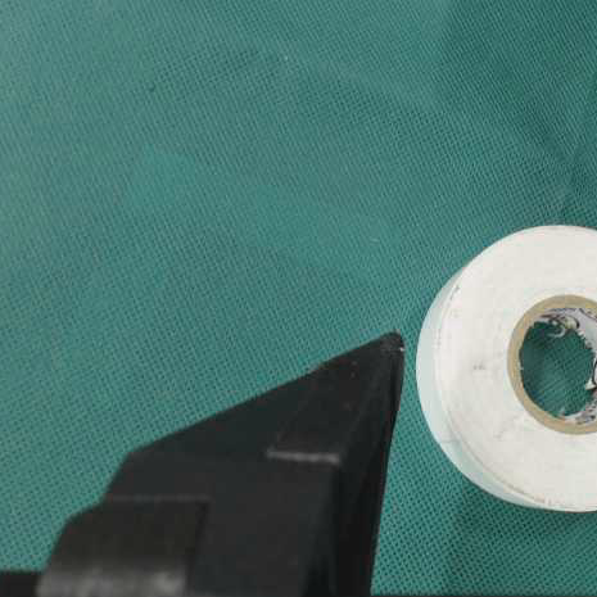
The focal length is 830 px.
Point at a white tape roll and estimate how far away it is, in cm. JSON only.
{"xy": [575, 279], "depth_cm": 21.6}
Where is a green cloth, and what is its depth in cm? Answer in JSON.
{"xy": [242, 189], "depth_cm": 22.1}
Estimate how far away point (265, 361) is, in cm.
21.5
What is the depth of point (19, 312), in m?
0.204
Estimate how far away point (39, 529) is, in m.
0.196
